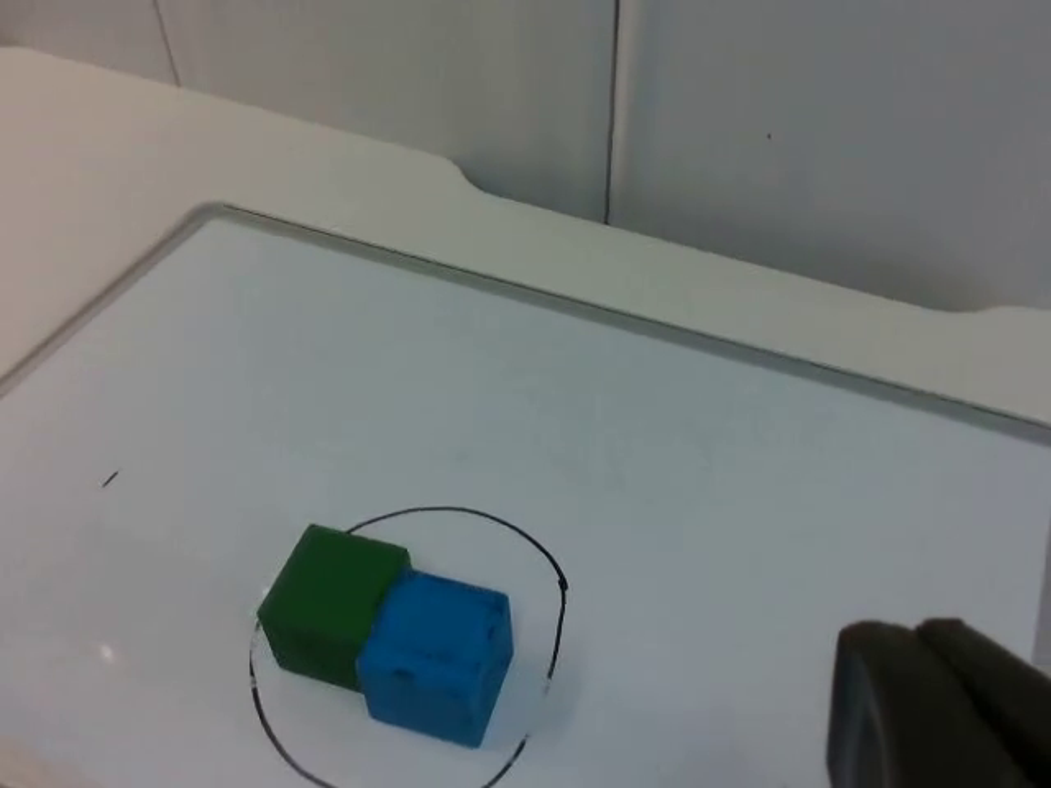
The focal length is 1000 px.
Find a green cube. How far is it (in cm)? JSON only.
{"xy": [332, 603], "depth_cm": 42.2}
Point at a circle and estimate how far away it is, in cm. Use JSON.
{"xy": [560, 577], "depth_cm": 48.8}
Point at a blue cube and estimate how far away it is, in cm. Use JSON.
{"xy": [436, 655], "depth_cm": 40.1}
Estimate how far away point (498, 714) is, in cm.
44.0
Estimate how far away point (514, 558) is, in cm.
49.7
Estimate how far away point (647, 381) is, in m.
0.580
